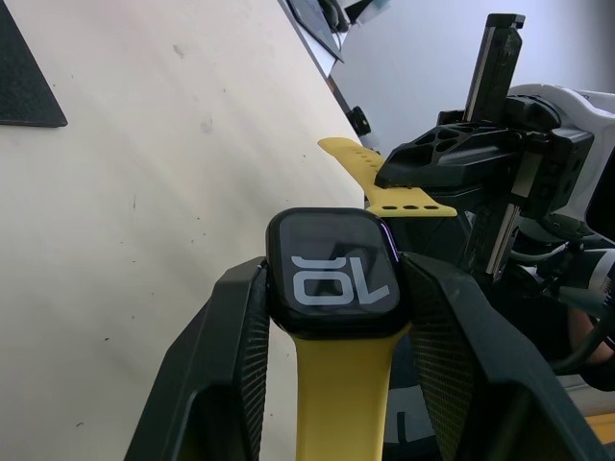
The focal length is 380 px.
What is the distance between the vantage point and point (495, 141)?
145mm

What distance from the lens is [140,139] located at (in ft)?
0.594

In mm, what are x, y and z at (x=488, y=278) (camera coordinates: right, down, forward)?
(85, 21, 173)

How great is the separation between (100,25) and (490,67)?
187mm

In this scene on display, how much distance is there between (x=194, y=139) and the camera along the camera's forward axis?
220mm

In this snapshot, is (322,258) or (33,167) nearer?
(322,258)

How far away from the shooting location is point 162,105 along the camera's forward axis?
207mm

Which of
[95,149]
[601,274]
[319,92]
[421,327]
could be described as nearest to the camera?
[421,327]

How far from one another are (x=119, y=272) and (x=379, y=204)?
0.321ft

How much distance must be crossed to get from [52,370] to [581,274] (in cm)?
33.5

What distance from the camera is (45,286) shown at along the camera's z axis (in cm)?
11.7

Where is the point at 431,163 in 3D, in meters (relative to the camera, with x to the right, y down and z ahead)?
(0.043, -0.023, 0.127)

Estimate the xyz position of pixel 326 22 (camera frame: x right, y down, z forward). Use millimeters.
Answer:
(63, -597, 1073)

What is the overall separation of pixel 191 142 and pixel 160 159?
0.033m

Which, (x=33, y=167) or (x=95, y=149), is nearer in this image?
(x=33, y=167)

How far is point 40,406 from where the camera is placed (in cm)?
10.3

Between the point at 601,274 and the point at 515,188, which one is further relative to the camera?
the point at 601,274

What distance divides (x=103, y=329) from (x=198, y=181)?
101 millimetres

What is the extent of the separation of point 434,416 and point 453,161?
0.085m

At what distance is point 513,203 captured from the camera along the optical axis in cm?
15.9

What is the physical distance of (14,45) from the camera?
141mm

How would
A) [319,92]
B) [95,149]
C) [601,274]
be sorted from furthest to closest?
[319,92], [601,274], [95,149]

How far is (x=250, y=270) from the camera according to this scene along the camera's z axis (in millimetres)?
90
